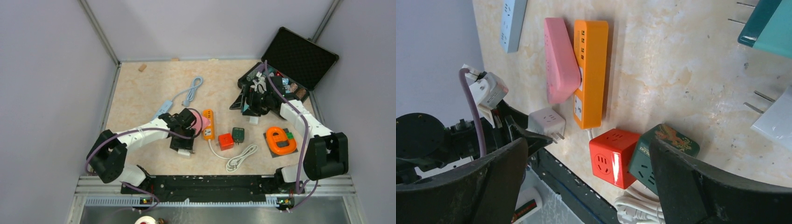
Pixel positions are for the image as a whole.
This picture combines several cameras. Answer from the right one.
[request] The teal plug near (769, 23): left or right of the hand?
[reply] Right, that's it.
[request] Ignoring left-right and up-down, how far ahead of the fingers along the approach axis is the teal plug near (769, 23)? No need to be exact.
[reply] 0.06 metres ahead.
